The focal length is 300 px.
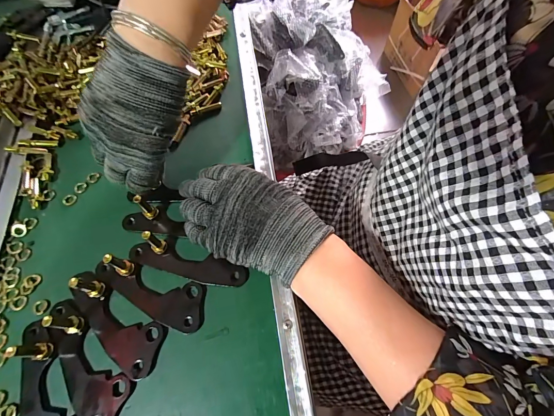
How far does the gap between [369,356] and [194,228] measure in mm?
167

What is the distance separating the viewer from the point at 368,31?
166.8cm

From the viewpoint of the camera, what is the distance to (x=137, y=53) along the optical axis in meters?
0.222

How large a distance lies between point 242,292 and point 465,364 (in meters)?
0.173

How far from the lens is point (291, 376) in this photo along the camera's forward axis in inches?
9.44

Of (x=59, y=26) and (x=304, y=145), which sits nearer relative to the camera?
(x=59, y=26)

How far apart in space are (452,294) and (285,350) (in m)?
0.135

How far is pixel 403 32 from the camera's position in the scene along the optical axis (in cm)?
129.3

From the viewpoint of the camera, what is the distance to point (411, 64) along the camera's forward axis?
127.2 cm

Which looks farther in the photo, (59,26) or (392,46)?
(392,46)

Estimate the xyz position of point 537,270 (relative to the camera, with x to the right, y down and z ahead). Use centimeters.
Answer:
(13.3, 3.2, 14.9)

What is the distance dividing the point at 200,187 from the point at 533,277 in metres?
0.233

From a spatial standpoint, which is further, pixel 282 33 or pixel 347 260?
pixel 282 33

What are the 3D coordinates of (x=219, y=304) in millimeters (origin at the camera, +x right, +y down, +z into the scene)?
(-51, 85, 264)

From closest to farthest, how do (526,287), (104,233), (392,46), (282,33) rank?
(526,287), (104,233), (282,33), (392,46)

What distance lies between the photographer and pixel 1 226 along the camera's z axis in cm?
30.4

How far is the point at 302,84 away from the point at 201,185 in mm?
531

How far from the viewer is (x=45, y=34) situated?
42.6 cm

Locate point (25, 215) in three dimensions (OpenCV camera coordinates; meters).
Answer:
(-0.256, 0.007, 0.309)

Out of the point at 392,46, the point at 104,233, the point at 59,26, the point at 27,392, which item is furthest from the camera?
the point at 392,46

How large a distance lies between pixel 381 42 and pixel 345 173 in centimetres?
156.8

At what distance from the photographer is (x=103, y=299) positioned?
271 millimetres

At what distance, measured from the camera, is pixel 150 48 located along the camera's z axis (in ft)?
0.742
